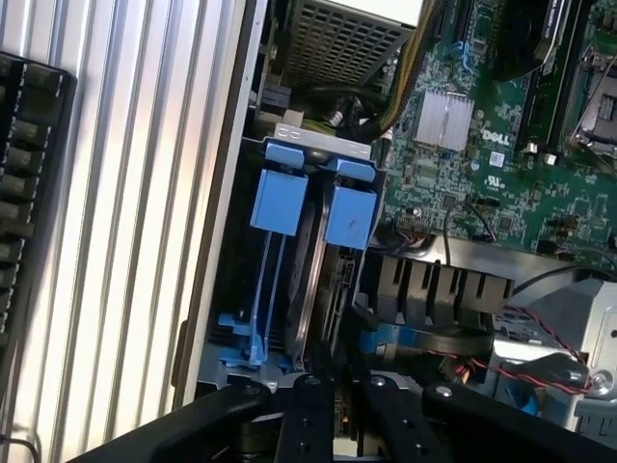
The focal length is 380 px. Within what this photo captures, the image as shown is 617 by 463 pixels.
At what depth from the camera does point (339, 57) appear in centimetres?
20.5

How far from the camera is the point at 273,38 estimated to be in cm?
18.1

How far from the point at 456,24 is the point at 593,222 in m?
0.22

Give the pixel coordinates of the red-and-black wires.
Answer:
[550, 334]

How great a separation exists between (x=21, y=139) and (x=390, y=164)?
27.6cm

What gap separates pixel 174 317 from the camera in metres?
0.33

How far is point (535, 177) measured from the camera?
339mm

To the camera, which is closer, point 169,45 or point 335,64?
point 335,64

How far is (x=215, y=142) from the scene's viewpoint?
31.9 centimetres

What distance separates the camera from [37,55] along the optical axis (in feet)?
0.95

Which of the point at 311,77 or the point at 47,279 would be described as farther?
the point at 47,279

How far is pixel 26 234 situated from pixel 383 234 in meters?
0.28

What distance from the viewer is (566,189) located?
34.6 cm

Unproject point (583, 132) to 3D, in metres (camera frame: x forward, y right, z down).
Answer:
(0.339, 0.249, -0.093)

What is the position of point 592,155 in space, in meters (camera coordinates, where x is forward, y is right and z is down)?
(0.343, 0.260, -0.073)

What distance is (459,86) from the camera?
320 mm

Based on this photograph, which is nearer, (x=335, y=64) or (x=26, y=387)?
(x=335, y=64)

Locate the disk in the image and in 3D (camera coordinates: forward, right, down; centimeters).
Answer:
(313, 260), at (18.1, 0.3, 1.2)

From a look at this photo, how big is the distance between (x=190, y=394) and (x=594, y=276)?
38.9cm
